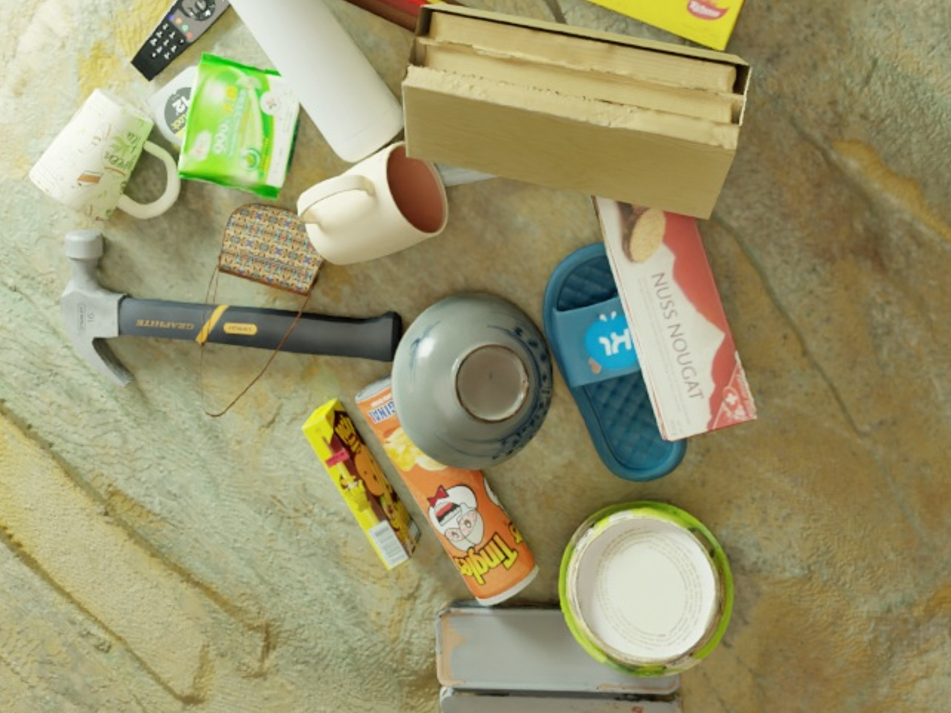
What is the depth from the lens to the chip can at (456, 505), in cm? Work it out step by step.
Edge pixels: (383, 379), (515, 595)
True size across the line of sight ≈ 22.2 cm
Size in the image = √((515 − 383)² + (595 − 379)²) = 253 px
Focal length ≈ 1360 px
Depth = focal length × true size / size in the image = 1360 × 22.2 / 253 = 119.3 cm
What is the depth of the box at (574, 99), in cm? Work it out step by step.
Edge pixels: (405, 73), (739, 141)
True size across the line of sight ≈ 26.3 cm
Size in the image = √((739 − 405)² + (141 − 73)²) = 341 px
Depth = focal length × true size / size in the image = 1360 × 26.3 / 341 = 104.9 cm
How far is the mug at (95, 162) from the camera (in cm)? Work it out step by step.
Edge pixels: (62, 128), (166, 211)
True size across the line of sight ≈ 11.8 cm
Size in the image = √((166 − 62)² + (211 − 128)²) = 133 px
Depth = focal length × true size / size in the image = 1360 × 11.8 / 133 = 120.7 cm
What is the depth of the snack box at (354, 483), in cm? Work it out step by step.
Edge pixels: (316, 407), (408, 559)
True size across the line of sight ≈ 15.7 cm
Size in the image = √((408 − 316)² + (559 − 407)²) = 178 px
Depth = focal length × true size / size in the image = 1360 × 15.7 / 178 = 120.0 cm
